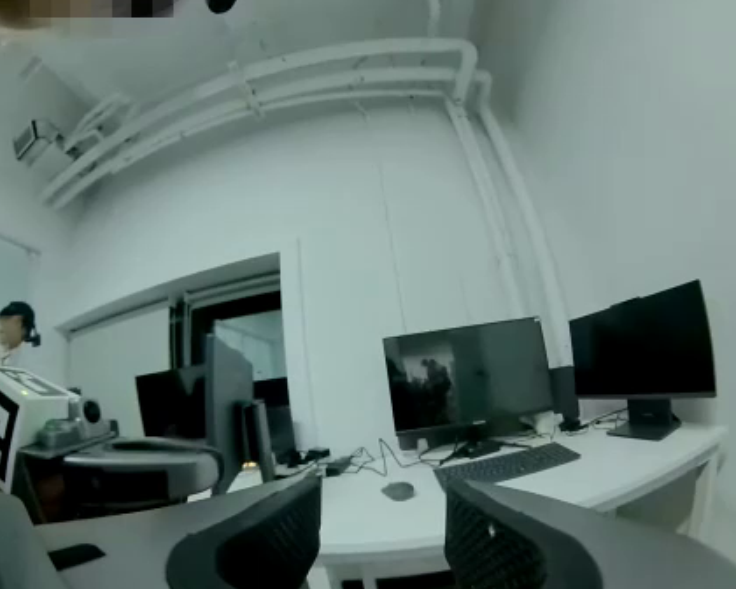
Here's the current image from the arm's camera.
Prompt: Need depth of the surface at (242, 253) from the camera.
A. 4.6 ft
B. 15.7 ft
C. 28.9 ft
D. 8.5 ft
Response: A. 4.6 ft

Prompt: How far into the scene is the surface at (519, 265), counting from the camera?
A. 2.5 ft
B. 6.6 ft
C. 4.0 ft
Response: C. 4.0 ft

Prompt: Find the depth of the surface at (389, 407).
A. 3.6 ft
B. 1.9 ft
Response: A. 3.6 ft

